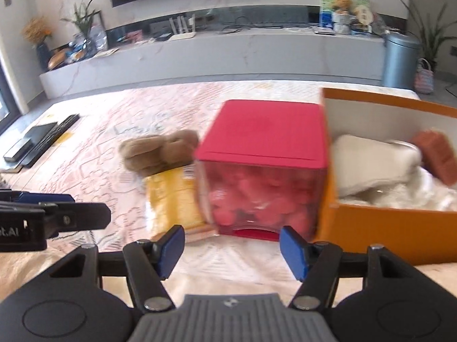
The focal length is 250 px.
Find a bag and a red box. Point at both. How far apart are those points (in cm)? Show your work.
Bag: pixel (423, 83), depth: about 136.0 cm
Red box: pixel (262, 158), depth: about 21.5 cm
Difference across the image: about 146.2 cm
Depth difference = 136.0 - 21.5 = 114.5 cm
Total distance = sqrt(difference across the image^2 + depth difference^2) = sqrt(146.2^2 + 114.5^2) = 185.7 cm
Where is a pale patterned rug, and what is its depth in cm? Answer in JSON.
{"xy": [83, 166], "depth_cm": 42.9}
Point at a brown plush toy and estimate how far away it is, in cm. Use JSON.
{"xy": [147, 155], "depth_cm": 34.0}
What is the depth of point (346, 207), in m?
0.165
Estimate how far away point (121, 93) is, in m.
0.683
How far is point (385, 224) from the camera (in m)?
0.167
